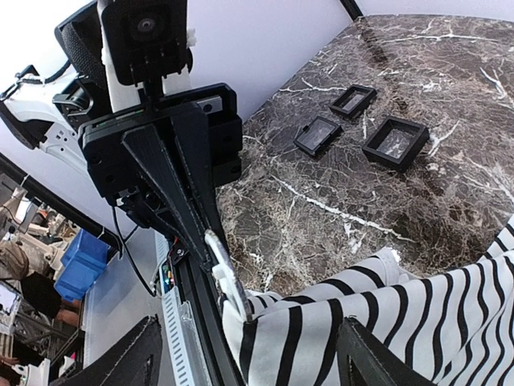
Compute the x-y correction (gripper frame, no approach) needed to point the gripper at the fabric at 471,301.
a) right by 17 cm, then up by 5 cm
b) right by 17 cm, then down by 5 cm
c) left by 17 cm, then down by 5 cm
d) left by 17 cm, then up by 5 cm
b
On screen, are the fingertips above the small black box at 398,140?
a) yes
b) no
b
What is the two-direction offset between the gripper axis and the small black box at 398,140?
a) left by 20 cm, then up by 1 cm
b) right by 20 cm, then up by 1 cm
b
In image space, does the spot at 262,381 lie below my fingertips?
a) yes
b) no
a
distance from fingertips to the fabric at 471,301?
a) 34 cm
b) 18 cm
b
